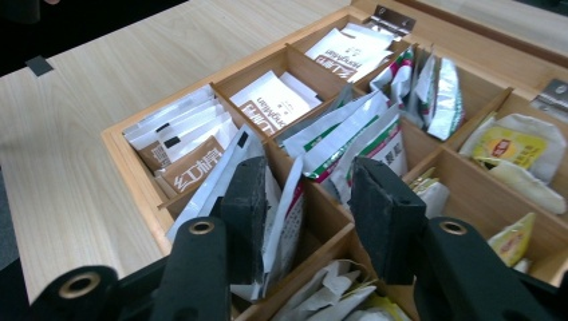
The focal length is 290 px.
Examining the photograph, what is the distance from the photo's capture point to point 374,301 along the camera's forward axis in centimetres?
14.5

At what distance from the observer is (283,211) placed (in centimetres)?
13.6

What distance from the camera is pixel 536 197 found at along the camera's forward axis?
0.158m

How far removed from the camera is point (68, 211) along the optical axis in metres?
0.242

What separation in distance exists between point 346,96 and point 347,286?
11.1 cm

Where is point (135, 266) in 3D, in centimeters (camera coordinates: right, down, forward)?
(-10.7, 7.8, 21.0)

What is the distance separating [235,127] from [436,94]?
5.19 inches

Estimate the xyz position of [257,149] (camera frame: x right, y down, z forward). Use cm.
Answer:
(-1.4, -0.6, 16.5)

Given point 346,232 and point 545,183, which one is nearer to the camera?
point 346,232

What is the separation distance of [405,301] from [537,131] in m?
0.129

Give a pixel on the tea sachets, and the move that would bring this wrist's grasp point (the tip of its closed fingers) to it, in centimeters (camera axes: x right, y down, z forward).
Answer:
(272,100), offset (-1.7, -5.2, 11.1)

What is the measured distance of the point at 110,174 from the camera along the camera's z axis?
0.262m

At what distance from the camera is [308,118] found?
0.175 m

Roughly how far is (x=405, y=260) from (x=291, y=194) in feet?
0.242

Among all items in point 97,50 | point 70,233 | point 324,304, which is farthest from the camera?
point 97,50

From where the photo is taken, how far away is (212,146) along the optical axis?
0.648ft

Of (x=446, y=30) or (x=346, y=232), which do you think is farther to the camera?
(x=446, y=30)

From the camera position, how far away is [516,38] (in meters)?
0.186
